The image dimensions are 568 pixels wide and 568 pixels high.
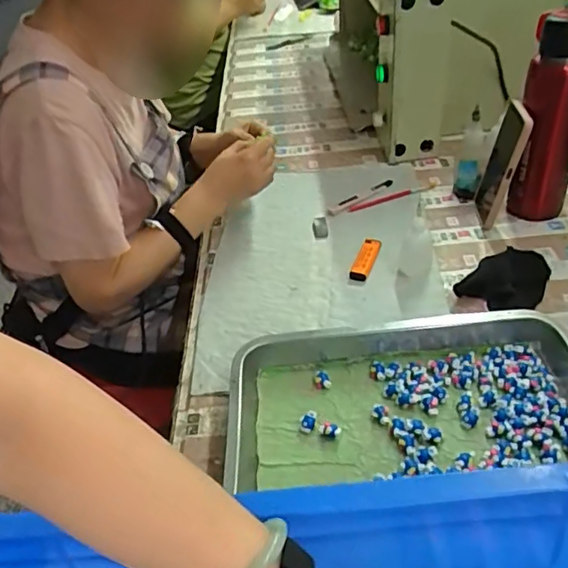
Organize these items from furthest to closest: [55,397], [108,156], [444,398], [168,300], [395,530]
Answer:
[168,300] → [108,156] → [444,398] → [395,530] → [55,397]

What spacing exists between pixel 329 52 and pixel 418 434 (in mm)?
1303

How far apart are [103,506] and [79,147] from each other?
50.6 centimetres

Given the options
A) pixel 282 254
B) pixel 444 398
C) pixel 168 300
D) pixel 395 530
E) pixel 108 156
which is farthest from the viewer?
pixel 168 300

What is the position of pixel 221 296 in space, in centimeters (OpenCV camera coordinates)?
(-8.5, 1.7, 77.3)

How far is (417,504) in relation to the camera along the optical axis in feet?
1.153

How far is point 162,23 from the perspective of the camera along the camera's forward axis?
98.6cm

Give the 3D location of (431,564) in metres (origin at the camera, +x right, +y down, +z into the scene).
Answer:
(0.104, 0.199, 0.403)

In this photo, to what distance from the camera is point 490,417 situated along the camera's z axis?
56.0cm

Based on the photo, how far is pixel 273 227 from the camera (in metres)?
0.880

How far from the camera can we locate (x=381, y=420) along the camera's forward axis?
577mm

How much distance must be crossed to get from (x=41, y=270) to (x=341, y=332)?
45.2cm

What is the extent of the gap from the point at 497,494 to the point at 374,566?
10.7 centimetres

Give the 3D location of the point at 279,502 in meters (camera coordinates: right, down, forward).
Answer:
(-0.003, 0.137, 0.357)

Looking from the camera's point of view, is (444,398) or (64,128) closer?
(444,398)

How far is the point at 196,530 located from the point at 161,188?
0.617m

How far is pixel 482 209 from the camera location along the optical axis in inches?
35.56

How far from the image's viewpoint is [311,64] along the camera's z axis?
152.2cm

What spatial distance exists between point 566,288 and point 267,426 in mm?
424

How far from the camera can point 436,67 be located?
93.4 cm

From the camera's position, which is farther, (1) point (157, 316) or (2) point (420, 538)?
(1) point (157, 316)

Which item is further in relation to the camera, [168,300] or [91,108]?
[168,300]

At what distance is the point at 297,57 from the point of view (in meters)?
1.615
